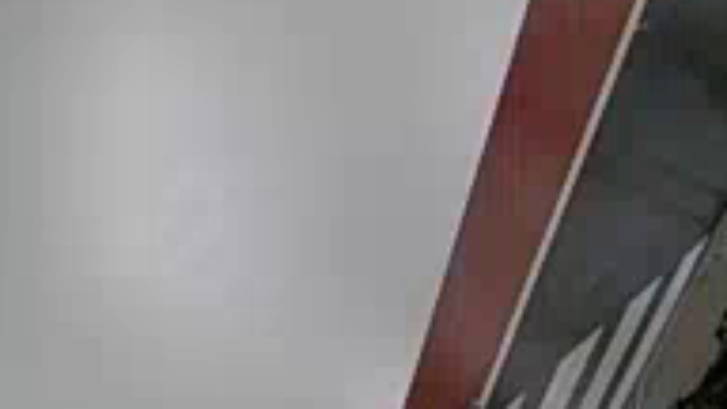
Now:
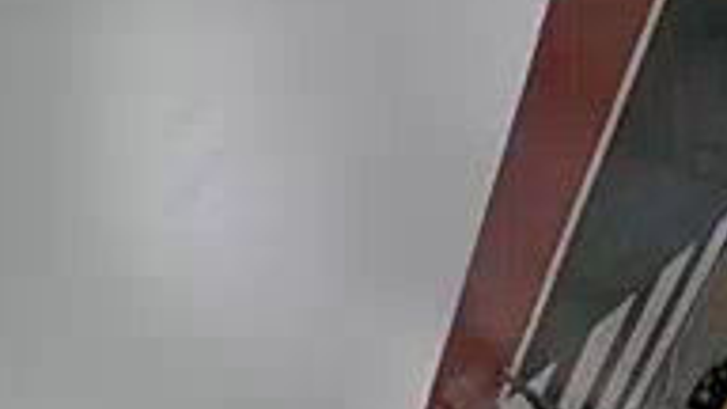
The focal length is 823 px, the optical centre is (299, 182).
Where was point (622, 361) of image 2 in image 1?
[589, 394]
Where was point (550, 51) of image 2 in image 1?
[520, 87]
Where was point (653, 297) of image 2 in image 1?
[620, 330]
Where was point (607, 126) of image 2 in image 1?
[575, 162]
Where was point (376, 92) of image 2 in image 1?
[346, 146]
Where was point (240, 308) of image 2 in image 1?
[214, 350]
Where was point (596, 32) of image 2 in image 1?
[564, 70]
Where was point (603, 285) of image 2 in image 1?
[572, 317]
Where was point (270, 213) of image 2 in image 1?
[244, 260]
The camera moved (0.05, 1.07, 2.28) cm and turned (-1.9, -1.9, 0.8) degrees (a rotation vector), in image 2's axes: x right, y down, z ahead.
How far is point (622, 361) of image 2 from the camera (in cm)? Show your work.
In image 1: (589, 394)
Lens distortion: small
Without the rotation = (589, 394) rotated by (1.9, 1.9, -0.8) degrees = (620, 363)
Parallax in x = 620 - 622 = -2 px, too small to triangulate
Estimated depth ≈ 553.4 cm
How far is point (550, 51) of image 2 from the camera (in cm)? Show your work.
In image 1: (520, 87)
Lens distortion: small
Without the rotation = (520, 87) rotated by (1.9, 1.9, -0.8) degrees = (549, 55)
Parallax in y = 55 - 51 = 4 px, too small to triangulate
Estimated depth ≈ 253.2 cm
